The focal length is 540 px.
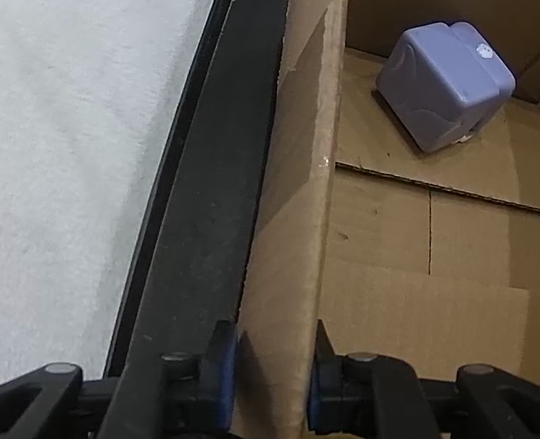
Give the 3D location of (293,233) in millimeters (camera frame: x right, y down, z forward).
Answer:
(6, 3, 128)

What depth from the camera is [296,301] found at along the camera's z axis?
0.116 meters

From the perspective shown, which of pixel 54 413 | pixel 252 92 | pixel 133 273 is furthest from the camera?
pixel 252 92

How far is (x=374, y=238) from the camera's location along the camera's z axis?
0.708ft

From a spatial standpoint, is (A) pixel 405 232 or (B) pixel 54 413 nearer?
(B) pixel 54 413

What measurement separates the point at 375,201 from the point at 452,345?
0.221ft

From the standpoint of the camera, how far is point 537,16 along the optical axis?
201mm

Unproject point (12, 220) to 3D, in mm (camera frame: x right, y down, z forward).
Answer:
(-99, 1, 191)

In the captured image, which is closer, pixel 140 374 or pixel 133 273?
pixel 140 374

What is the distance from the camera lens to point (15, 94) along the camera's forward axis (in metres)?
0.209

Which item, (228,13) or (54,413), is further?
(228,13)

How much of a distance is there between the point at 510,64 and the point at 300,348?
0.631 feet

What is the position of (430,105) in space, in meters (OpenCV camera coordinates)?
(0.064, -0.045, 0.204)

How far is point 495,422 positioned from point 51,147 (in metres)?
0.190

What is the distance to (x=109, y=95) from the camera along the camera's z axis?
217 mm

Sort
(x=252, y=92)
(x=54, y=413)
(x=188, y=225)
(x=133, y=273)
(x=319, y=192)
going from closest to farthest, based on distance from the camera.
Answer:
1. (x=54, y=413)
2. (x=319, y=192)
3. (x=133, y=273)
4. (x=188, y=225)
5. (x=252, y=92)

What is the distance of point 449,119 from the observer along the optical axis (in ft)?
0.658

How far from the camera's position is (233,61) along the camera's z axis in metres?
0.234

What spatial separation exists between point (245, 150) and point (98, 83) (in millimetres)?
71

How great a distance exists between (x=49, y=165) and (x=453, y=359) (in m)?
0.178

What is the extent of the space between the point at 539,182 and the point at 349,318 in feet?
0.397

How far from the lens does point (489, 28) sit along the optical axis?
0.214 meters

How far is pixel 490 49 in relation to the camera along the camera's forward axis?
0.202 meters
